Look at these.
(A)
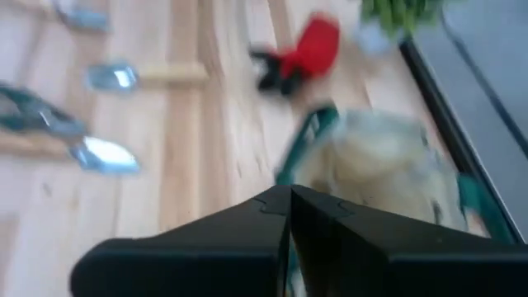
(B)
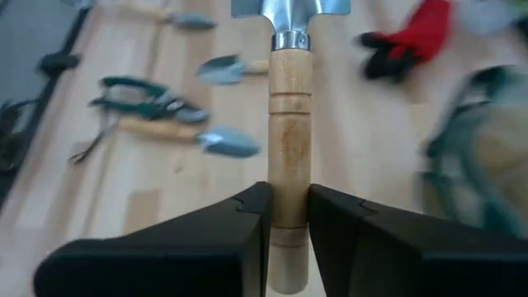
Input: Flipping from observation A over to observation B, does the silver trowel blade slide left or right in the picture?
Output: right
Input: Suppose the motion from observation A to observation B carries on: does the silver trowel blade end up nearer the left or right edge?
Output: right
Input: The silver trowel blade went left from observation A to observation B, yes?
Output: no
